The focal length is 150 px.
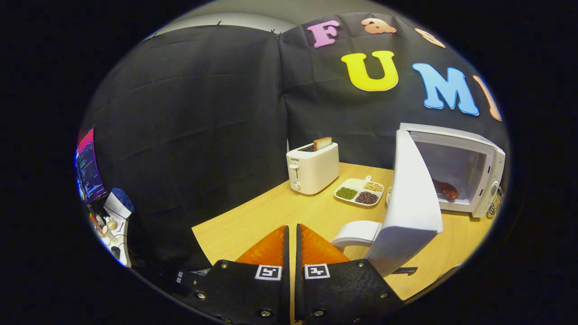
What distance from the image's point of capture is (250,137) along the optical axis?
0.803 m

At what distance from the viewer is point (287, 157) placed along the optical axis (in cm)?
49.7

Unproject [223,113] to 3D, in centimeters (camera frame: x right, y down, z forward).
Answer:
(-36.4, -33.3, 66.5)

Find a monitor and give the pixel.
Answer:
(88, 164)

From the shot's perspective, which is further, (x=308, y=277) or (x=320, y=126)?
(x=320, y=126)

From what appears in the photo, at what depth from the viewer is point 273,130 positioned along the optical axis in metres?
0.893

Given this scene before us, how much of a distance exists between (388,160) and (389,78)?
0.508 metres

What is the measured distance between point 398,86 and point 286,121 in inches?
29.74

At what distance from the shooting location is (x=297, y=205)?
1.570ft

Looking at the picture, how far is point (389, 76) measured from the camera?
19.08 inches

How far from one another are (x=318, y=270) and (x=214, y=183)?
2.568 feet

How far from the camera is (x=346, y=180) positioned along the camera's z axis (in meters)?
0.568

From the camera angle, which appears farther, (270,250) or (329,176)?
(329,176)

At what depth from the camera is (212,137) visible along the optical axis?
658mm

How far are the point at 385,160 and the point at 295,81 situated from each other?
31.79 inches

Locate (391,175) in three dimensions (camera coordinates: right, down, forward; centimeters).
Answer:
(43.2, 3.5, 54.9)

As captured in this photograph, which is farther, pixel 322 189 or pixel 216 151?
pixel 216 151

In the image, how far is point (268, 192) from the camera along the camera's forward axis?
60.0cm
